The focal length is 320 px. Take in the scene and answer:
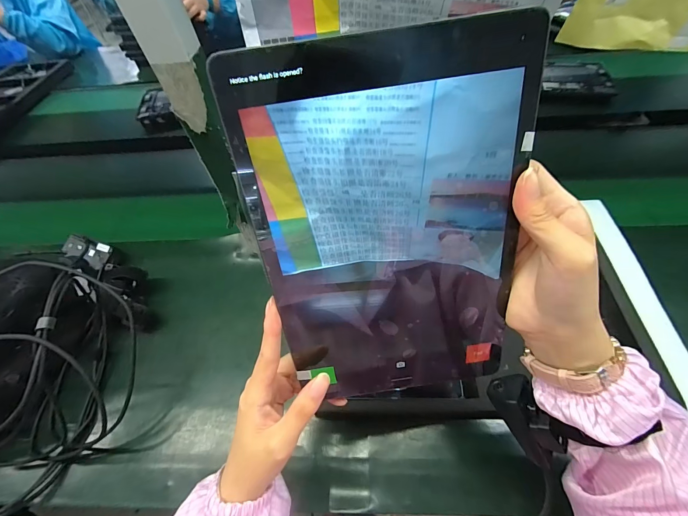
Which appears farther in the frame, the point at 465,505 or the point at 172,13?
the point at 465,505

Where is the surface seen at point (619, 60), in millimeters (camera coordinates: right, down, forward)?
(818, -589, 912)

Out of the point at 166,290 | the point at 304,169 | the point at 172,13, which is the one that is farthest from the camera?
the point at 166,290

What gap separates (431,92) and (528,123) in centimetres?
5.9

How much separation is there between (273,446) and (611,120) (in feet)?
2.954

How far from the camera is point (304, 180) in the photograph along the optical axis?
7.11 inches

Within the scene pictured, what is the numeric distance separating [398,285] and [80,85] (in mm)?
1304

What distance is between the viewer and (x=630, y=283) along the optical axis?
47.6 cm

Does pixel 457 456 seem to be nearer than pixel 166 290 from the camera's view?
Yes

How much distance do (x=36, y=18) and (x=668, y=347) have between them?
1.928 meters

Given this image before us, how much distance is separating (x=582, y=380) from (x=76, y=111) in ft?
4.879

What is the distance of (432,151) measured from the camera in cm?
17.8

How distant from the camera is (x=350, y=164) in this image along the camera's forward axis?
178 mm

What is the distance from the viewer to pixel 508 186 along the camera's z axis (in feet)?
0.625

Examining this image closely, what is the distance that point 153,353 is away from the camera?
1.569 feet

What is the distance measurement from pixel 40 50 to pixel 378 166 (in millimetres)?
1644

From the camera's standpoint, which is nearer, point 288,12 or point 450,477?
point 288,12

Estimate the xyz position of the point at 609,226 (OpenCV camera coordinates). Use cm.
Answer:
(43.7, -5.3, 51.3)

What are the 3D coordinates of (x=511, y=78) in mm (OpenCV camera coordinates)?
(87, -94, 161)

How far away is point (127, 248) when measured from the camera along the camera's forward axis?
58.8 cm

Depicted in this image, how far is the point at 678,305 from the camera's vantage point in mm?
491

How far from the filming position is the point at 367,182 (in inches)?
7.25

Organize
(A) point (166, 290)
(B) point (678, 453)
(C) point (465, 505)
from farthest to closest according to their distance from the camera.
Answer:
1. (A) point (166, 290)
2. (C) point (465, 505)
3. (B) point (678, 453)
